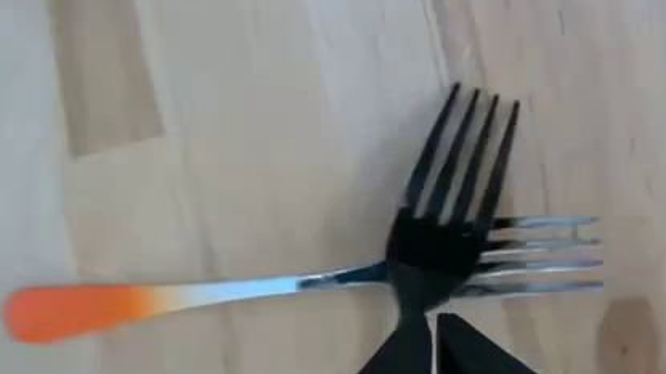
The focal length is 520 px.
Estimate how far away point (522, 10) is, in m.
0.131
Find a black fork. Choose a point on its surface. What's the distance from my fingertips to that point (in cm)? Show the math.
Where the fingertips would meet: at (431, 336), depth ≈ 10.9 cm
Black fork: at (438, 241), depth ≈ 13.1 cm
Ahead = object depth − fingertip depth = 13.1 − 10.9 = 2.2 cm
Right of the fingertips ≈ 0.4 cm
Down from the fingertips ≈ -2.0 cm
Distance = √(ahead² + right² + down²) = √(2.2² + 0.4² + (-2.0)²) = 3.0 cm
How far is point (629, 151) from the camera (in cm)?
13.1
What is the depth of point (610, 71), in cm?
13.0
